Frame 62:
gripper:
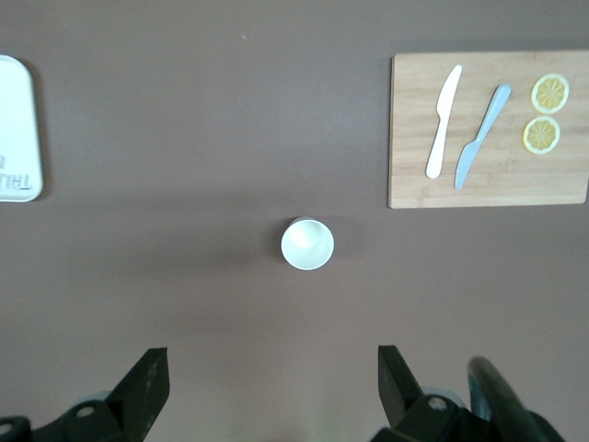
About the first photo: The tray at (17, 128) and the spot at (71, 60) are 0.138m apart.
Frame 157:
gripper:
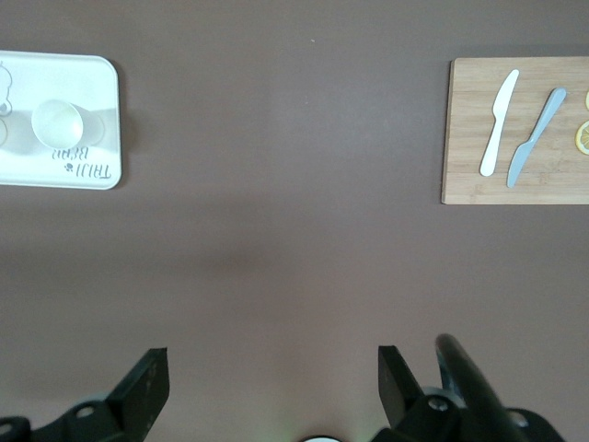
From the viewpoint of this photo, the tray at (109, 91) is 0.596m away.
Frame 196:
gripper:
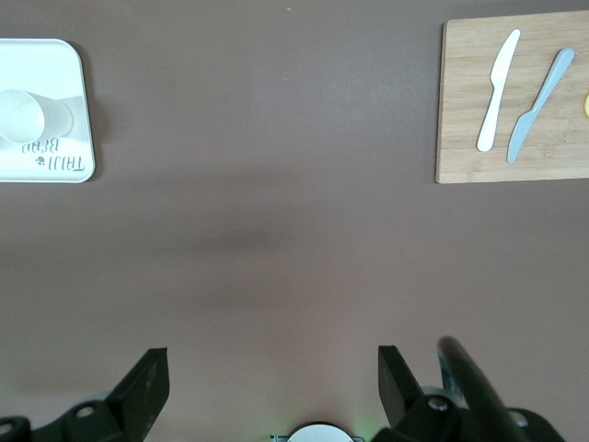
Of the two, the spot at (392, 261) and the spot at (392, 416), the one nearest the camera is the spot at (392, 416).
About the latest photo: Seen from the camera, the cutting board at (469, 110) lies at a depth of 0.546m.
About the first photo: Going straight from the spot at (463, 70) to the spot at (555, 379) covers 0.598m.
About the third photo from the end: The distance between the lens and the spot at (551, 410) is 0.686m.
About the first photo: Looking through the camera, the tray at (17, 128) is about 0.553m away.
